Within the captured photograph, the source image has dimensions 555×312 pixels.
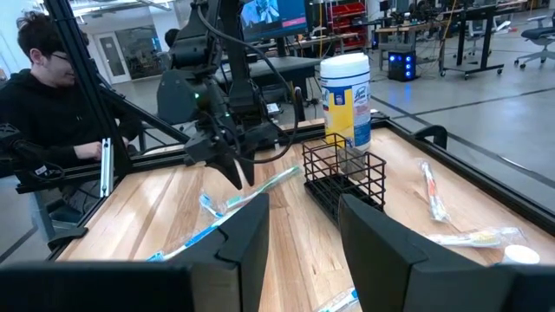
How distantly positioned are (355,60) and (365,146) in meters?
0.197

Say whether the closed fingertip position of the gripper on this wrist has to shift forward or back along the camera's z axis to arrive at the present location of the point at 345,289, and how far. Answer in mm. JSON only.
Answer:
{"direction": "forward", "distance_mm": 224}

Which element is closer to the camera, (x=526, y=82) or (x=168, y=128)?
(x=168, y=128)

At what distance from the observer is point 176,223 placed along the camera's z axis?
51.1 cm

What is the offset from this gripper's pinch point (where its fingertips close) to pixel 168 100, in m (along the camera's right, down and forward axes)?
(-0.170, -0.102, 0.295)

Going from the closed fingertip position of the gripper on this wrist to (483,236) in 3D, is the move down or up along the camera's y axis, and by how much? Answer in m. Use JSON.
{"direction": "down", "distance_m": 0.083}

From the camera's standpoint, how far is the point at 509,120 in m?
2.750

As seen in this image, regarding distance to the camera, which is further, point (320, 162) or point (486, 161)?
point (486, 161)

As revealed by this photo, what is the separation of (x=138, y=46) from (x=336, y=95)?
4822mm

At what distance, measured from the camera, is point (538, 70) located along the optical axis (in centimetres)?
412.5

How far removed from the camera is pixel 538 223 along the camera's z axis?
0.372m

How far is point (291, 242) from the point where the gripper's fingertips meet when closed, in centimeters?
33.1

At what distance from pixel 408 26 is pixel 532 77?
1.833m

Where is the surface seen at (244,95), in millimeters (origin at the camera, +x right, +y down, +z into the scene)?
(-85, -153, 688)

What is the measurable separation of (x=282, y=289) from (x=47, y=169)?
773 millimetres

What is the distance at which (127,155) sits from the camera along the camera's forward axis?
73.9 cm

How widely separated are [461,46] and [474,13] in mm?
569

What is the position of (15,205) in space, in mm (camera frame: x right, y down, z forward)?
(-2366, 429, 2498)

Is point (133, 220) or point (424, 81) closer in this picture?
point (133, 220)

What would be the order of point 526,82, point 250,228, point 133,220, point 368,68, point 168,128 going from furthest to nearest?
1. point 526,82
2. point 168,128
3. point 368,68
4. point 133,220
5. point 250,228

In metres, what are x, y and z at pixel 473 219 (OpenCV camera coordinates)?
(0.283, 0.090, 0.404)

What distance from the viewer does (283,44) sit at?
1560 millimetres

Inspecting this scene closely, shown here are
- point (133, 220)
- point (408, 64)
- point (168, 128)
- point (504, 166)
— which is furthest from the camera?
point (408, 64)

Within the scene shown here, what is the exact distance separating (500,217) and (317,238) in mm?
263

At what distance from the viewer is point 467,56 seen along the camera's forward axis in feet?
16.229

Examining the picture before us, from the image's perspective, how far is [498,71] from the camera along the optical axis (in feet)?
14.449

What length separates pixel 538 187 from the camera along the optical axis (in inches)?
70.00
